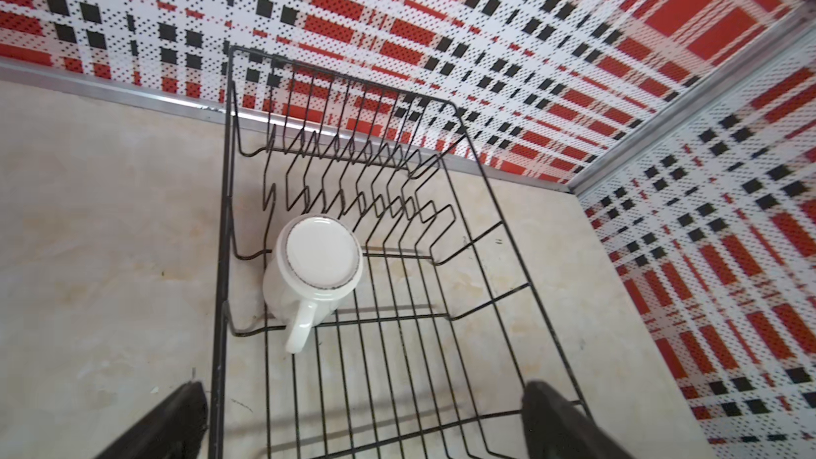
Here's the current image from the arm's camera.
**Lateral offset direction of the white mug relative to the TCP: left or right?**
left

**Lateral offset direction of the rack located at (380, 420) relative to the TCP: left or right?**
right

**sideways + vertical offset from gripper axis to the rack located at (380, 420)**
right 2.1 centimetres and down 25.3 centimetres

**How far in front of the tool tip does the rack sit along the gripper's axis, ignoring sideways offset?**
approx. 16.1 centimetres

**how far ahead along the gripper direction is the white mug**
approx. 18.0 centimetres

